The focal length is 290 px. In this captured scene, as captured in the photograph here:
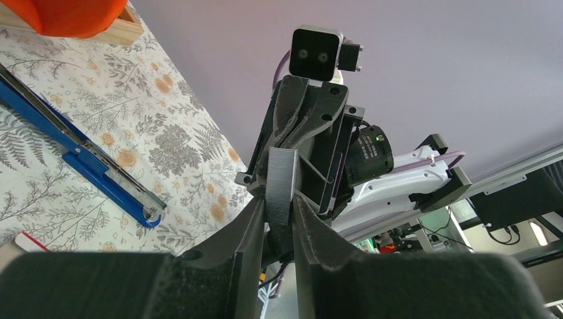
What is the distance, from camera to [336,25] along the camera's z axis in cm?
68.6

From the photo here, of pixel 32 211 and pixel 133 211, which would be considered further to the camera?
pixel 133 211

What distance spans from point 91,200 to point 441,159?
1.598 feet

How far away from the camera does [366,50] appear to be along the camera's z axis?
2.281 ft

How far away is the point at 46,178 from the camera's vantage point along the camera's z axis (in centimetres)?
32.9

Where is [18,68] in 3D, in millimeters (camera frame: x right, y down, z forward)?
(-341, -122, 365)

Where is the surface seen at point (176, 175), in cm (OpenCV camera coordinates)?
(-19.7, 2.3, 52.6)

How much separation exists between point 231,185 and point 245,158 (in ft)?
0.605

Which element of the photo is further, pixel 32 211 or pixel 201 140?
pixel 201 140

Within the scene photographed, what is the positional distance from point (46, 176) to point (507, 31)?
0.902 m

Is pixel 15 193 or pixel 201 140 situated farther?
pixel 201 140

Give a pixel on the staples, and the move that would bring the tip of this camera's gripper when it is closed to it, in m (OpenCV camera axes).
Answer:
[281, 183], offset (0.001, -0.009, -0.015)

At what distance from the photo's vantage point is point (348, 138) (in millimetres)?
240

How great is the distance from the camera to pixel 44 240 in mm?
298

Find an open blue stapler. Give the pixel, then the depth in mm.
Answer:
[86, 166], 367 mm

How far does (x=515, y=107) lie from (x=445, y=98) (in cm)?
16.7

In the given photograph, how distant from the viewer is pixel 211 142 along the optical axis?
689mm

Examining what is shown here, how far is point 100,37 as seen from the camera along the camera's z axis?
1.683 ft

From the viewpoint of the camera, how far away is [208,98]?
79.3cm
